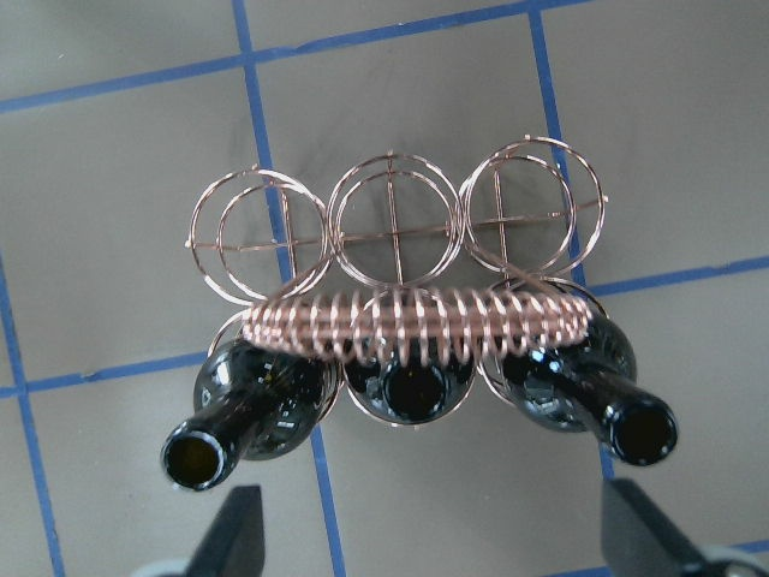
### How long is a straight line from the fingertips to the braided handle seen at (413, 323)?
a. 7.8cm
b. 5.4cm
b. 5.4cm

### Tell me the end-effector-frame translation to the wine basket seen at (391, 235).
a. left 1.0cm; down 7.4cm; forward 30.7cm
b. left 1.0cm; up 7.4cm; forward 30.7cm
b. left 1.0cm; up 7.4cm; forward 30.7cm

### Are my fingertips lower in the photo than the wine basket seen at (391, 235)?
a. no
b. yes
b. yes

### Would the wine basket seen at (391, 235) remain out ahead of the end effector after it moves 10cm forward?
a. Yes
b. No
a. Yes

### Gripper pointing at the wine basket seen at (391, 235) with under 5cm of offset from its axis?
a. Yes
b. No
b. No

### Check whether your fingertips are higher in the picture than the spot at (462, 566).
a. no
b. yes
b. yes

